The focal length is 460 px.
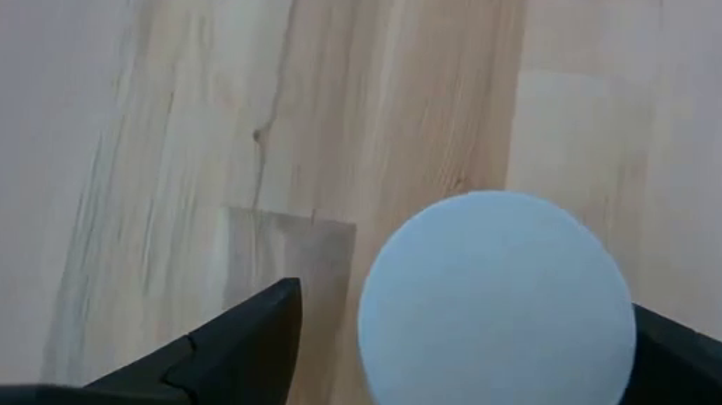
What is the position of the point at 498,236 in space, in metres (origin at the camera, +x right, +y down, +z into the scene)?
(0.022, 0.005, 0.072)

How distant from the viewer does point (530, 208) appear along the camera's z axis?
2.85 inches

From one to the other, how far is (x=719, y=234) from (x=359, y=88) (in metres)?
0.122

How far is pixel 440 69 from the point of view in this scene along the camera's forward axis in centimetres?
14.7

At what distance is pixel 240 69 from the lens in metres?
0.151

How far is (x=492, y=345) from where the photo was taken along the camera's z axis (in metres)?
0.070

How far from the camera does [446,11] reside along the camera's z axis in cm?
15.0

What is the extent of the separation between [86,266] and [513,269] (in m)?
0.131

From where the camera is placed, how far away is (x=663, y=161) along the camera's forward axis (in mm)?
139

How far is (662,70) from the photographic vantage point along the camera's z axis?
14.3 centimetres

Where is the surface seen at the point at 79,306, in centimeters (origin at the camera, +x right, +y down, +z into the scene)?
(-8.6, 3.2, 14.2)

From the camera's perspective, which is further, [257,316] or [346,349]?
[346,349]

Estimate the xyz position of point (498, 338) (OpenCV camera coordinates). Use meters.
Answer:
(0.022, 0.022, 0.070)

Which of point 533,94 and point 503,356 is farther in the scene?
point 533,94

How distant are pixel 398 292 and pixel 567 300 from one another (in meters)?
0.027

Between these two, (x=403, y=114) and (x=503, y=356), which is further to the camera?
(x=403, y=114)

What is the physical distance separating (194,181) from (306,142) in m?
0.037

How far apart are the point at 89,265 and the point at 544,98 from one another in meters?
0.153

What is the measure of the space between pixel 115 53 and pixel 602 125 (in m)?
0.160

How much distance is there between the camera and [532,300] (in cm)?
7.1

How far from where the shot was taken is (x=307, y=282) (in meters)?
0.139
